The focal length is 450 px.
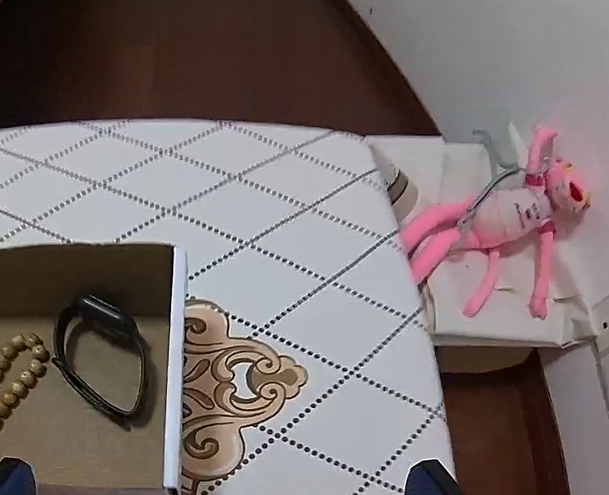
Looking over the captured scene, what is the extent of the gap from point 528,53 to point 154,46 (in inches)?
42.97

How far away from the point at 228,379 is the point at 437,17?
3.856 ft

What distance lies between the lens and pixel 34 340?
228mm

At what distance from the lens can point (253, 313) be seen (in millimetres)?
284

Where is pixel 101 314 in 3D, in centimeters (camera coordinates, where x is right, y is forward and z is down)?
(-11.1, 22.5, 3.4)

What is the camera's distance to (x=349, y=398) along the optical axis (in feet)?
0.86

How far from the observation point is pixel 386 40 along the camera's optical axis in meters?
1.40

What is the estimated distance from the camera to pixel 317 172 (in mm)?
380

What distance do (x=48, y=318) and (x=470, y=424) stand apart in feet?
2.47

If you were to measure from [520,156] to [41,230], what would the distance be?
0.79m

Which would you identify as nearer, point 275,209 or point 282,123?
point 275,209

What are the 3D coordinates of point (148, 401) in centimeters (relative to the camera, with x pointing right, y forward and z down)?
(-8.7, 23.0, 8.6)

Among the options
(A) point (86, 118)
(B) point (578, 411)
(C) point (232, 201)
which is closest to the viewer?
(C) point (232, 201)

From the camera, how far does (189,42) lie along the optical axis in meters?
1.35

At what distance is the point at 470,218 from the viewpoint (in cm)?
73.7

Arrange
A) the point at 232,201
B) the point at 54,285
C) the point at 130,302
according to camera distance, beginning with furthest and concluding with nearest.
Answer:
1. the point at 232,201
2. the point at 130,302
3. the point at 54,285

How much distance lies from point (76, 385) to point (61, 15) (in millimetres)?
1739

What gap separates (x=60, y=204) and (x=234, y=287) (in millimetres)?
151

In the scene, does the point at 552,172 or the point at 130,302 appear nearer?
the point at 130,302

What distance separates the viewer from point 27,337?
0.23m

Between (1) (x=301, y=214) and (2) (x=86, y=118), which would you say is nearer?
(1) (x=301, y=214)

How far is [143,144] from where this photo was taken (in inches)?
14.16

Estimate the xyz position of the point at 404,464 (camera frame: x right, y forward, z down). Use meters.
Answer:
(0.066, 0.245, 0.128)
